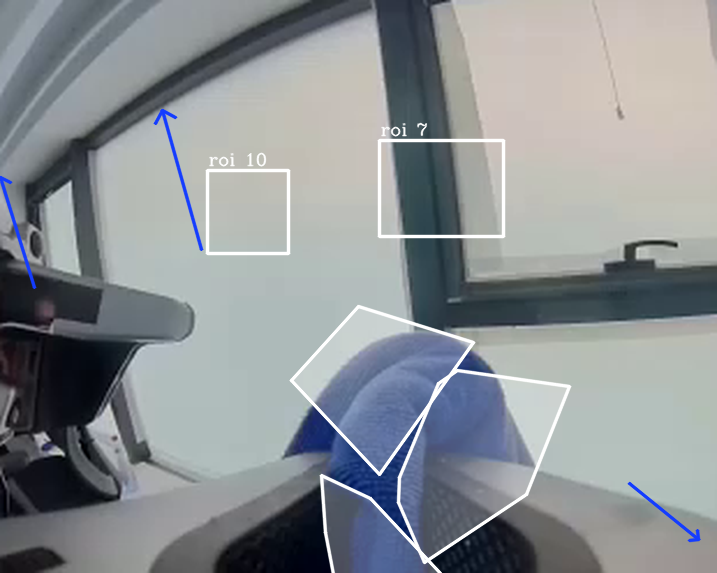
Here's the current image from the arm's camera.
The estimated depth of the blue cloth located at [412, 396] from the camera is 3.6 inches.
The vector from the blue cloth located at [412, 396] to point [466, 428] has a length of 0.8 inches.
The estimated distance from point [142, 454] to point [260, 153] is 65.8 inches.
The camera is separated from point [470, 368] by 4.0 inches.
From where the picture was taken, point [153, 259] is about 51.4 inches away.
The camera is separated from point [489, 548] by 2.5 inches.
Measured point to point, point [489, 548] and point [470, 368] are 2.0 inches apart.
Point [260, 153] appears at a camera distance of 39.4 inches.
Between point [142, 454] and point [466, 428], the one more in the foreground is point [466, 428].
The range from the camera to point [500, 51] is 27.6 inches.
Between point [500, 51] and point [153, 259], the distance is 54.4 inches.
